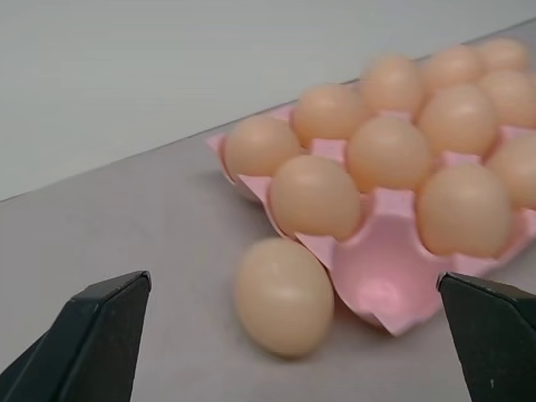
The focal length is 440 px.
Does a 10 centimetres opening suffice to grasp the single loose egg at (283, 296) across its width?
Yes.

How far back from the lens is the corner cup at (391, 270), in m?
Roughly 0.194 metres.

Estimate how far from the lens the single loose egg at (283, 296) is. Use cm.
Roughly 16.3 centimetres.

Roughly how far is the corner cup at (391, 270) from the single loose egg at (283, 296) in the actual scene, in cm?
Roughly 6.0 centimetres.

